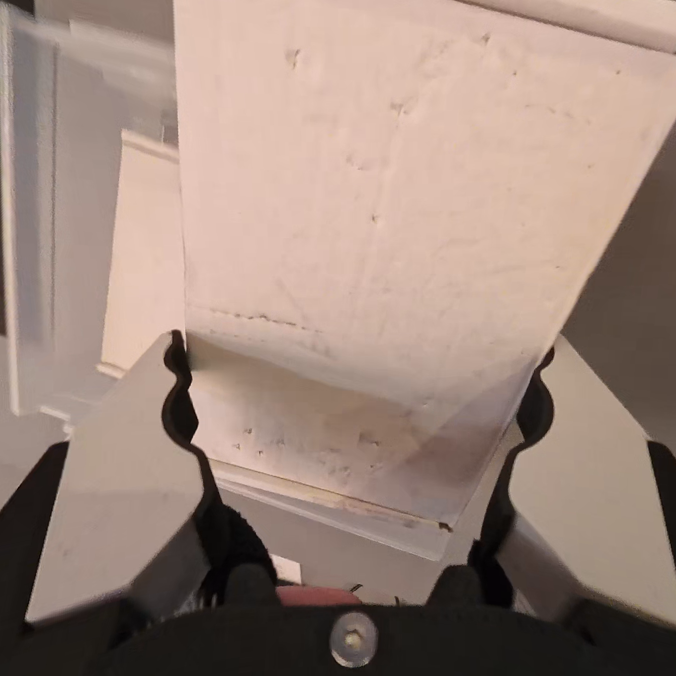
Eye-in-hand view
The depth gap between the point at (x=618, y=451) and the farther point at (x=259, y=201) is 1 in.
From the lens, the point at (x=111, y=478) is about 3 in away.
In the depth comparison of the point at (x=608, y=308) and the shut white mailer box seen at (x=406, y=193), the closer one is the shut white mailer box seen at (x=406, y=193).
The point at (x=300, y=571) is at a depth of 18 in.
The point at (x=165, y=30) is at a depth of 11 in.
